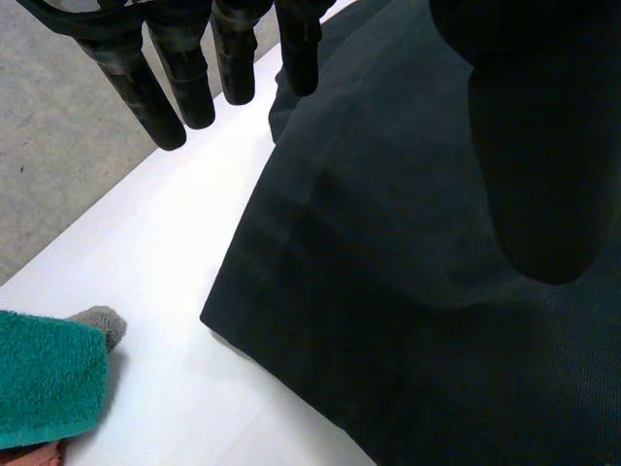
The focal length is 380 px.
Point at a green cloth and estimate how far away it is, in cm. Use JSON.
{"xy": [52, 358], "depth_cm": 22.1}
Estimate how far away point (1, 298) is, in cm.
50.6
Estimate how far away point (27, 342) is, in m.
0.218
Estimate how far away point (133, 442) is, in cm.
21.3
